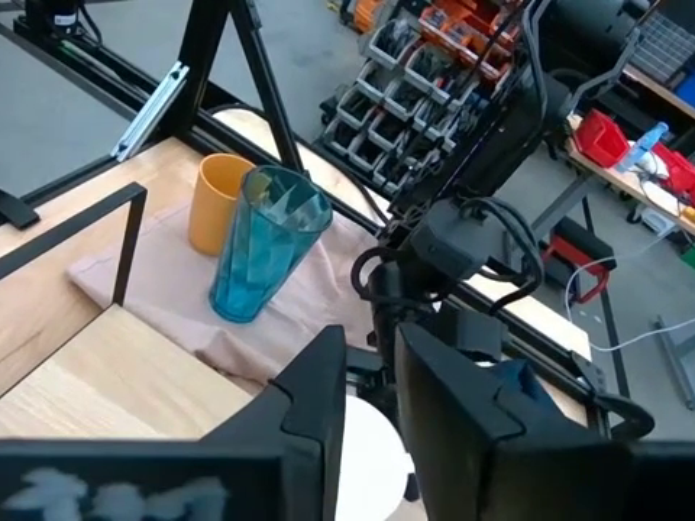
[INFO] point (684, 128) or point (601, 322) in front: Point (601, 322).
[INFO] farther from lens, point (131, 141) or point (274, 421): Point (131, 141).
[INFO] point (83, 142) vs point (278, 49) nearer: Point (83, 142).
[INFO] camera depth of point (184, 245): 0.53 m.
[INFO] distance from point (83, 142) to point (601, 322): 2.73 m.
